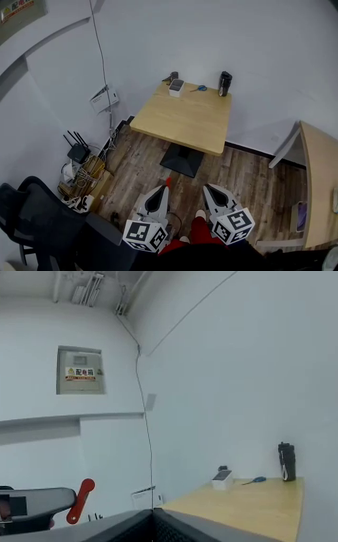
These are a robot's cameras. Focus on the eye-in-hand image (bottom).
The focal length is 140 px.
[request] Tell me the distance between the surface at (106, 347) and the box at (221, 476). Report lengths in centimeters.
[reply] 166.8
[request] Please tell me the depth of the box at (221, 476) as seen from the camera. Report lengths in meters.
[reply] 0.760
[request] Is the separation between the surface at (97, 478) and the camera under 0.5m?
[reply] no
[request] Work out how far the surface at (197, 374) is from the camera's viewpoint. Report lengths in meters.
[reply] 1.162
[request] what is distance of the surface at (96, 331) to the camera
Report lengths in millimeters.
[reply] 1533
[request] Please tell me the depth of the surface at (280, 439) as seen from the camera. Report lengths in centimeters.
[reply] 70.1
